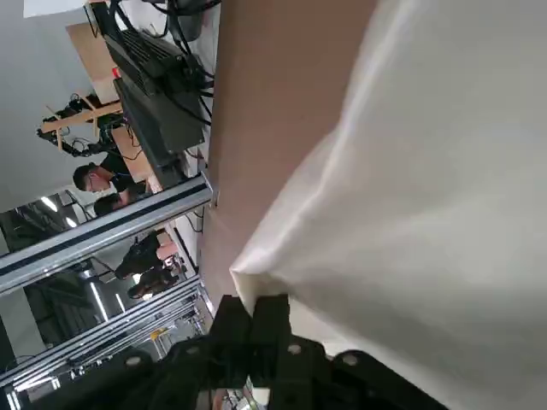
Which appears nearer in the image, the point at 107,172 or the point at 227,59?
the point at 227,59

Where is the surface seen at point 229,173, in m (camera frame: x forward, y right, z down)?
(0.428, -0.060, -0.045)

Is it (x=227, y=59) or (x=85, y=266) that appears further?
(x=85, y=266)

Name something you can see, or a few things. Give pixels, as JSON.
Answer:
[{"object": "tablecloth", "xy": [411, 196]}]

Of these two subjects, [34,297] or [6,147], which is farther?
[34,297]

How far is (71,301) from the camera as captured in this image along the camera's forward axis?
609.5cm

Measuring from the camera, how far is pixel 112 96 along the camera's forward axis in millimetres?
1017

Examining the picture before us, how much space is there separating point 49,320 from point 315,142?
6.76 m

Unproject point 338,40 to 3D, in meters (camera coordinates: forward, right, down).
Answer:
(0.161, 0.031, -0.083)

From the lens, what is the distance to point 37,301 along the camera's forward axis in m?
5.55

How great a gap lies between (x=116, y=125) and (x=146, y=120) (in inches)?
40.25

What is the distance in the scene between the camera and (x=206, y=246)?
0.94 meters

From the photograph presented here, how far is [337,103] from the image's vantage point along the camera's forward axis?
0.18 m

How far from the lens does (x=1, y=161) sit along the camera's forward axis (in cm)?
430.1

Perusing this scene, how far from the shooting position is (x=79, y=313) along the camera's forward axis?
5.99 metres

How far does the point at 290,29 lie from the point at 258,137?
0.379 feet

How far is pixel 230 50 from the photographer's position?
0.28 metres

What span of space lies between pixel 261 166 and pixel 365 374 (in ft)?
0.82
